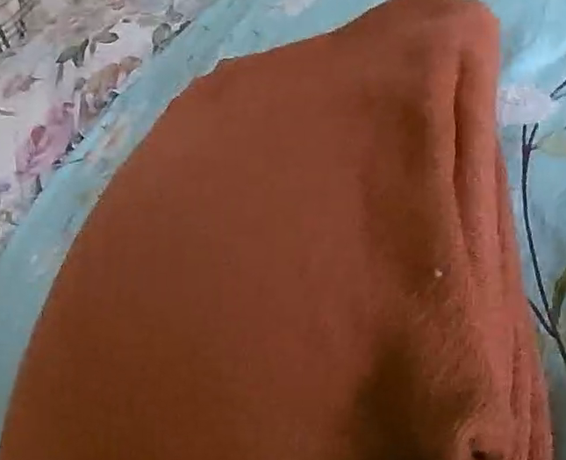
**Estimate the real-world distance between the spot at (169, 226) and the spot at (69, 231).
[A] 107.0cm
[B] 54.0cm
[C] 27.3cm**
C

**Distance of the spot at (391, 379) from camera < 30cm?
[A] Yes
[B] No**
A

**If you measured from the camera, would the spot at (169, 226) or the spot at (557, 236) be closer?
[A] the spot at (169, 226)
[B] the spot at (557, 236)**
B

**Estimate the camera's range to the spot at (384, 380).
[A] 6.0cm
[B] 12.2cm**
B

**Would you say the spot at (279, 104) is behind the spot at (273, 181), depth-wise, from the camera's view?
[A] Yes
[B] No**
A

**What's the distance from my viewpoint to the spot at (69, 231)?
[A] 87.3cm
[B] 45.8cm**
B

